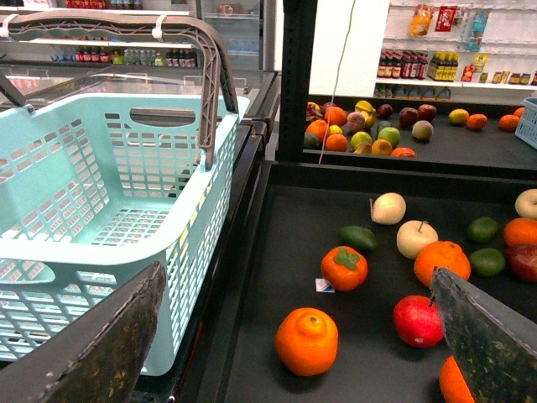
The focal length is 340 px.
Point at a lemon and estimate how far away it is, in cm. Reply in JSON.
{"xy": [336, 129], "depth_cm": 128.1}
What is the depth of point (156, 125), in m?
0.526
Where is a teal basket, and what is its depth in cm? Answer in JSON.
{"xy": [101, 194], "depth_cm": 54.8}
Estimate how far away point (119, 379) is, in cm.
7.7
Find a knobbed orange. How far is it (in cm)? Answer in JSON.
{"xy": [305, 339], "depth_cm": 45.6}
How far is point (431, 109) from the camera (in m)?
1.529
